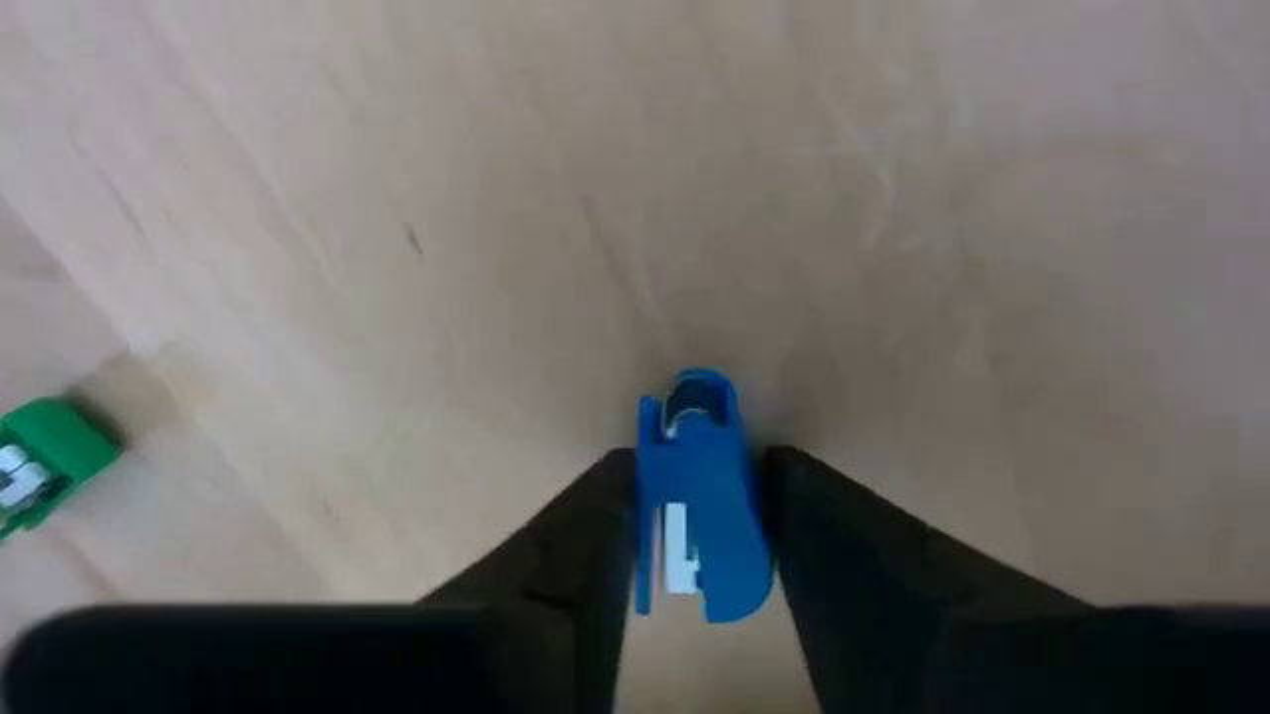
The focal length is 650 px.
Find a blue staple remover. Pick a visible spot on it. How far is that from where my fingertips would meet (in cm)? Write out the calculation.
Where the fingertips would meet: at (700, 471), depth ~ 10.9 cm
Blue staple remover: at (695, 475), depth ~ 9.2 cm
Ahead = object depth - fingertip depth = 9.2 - 10.9 = -1.7 cm
Right of the fingertips ~ -0.2 cm
Down from the fingertips ~ -0.2 cm
Distance = sqrt(ahead**2 + right**2 + down**2) = sqrt((-1.7)**2 + (-0.2)**2 + (-0.2)**2) = 1.7 cm
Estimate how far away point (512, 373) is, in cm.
10.9
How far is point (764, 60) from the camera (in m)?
0.08
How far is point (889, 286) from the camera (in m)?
0.09
